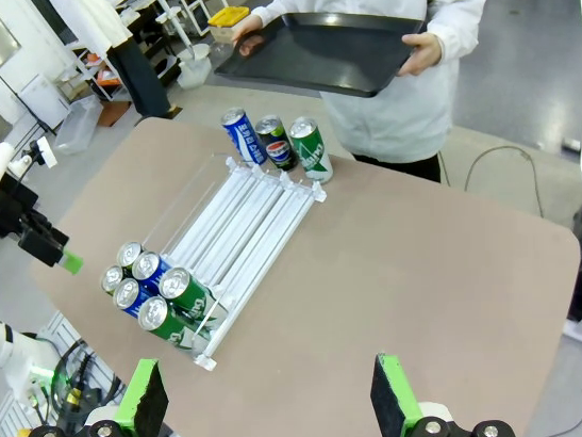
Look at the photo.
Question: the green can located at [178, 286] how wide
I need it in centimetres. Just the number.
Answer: 4.8

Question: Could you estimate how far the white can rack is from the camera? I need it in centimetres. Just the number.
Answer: 76.5

